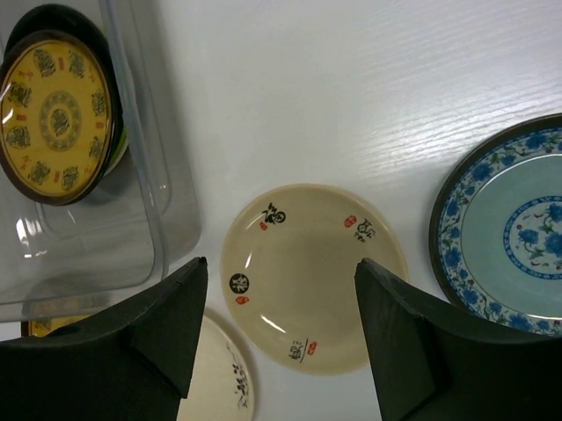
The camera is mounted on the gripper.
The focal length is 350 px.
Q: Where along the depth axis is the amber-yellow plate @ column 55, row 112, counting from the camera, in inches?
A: The depth is 13 inches.
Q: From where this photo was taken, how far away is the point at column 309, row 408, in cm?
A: It's about 29 centimeters away.
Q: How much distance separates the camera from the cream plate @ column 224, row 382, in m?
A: Roughly 0.32 meters.
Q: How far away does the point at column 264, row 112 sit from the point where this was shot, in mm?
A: About 280 millimeters.
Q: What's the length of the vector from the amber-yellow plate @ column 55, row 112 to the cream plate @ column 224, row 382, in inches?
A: 12 inches
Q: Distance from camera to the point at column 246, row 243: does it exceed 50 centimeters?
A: no
